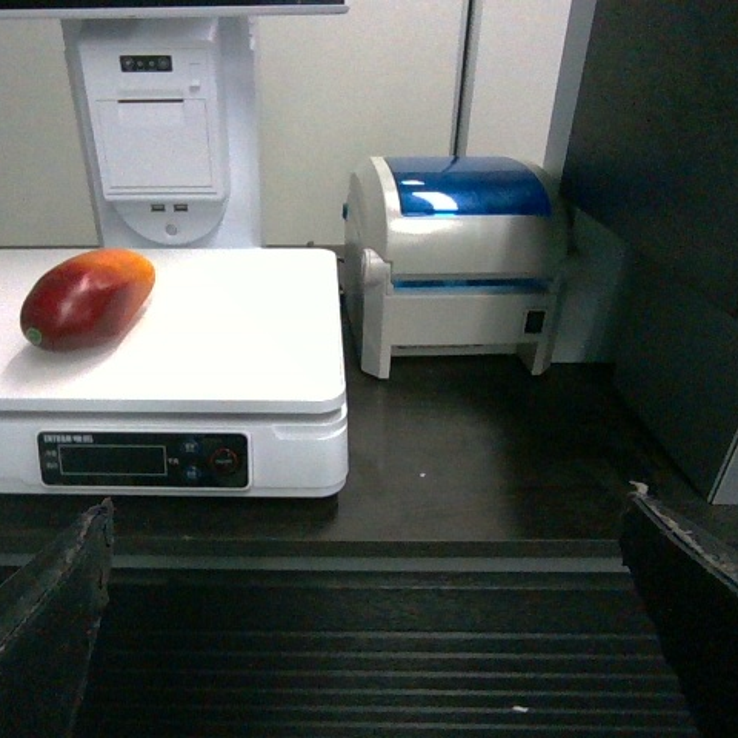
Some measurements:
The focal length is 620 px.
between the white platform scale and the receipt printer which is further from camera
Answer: receipt printer
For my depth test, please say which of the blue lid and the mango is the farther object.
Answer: blue lid
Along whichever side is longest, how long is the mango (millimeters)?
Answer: 96
